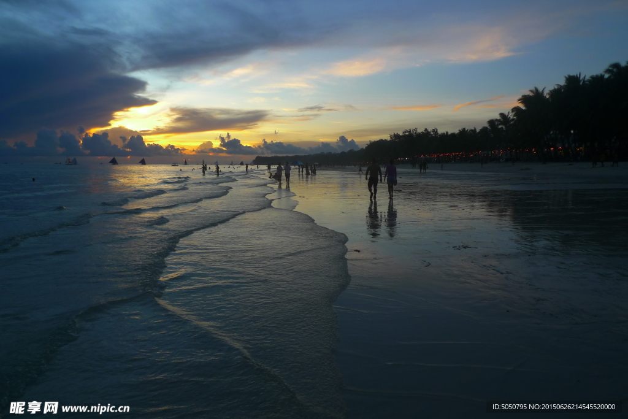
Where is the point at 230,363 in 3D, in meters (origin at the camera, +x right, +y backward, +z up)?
(-0.80, -3.59, -1.47)

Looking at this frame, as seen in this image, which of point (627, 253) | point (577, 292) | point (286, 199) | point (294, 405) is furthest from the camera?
point (286, 199)

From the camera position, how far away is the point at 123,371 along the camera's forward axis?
3.57m

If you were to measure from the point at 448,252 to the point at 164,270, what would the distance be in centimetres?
555

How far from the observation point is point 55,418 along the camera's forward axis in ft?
9.87

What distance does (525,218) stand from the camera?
11.7 meters

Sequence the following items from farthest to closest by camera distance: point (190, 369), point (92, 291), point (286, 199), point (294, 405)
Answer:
1. point (286, 199)
2. point (92, 291)
3. point (190, 369)
4. point (294, 405)

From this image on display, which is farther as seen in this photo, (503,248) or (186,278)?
(503,248)

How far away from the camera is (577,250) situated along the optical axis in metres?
7.32

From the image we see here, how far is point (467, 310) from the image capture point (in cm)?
460

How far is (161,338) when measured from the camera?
422 centimetres

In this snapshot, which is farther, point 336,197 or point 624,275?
point 336,197

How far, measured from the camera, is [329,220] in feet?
41.1

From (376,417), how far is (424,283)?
3200 mm

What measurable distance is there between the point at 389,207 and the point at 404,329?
11.6 meters

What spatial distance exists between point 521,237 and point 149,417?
852cm

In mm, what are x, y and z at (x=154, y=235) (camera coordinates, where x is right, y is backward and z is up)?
(-4589, -10766, -758)

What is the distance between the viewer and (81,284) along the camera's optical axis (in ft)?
20.8

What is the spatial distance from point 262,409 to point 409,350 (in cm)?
157

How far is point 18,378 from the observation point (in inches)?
139

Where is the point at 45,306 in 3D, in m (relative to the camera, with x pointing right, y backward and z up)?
(-3.85, -5.36, -1.39)

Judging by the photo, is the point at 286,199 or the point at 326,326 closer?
the point at 326,326

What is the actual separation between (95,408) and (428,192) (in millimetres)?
22233
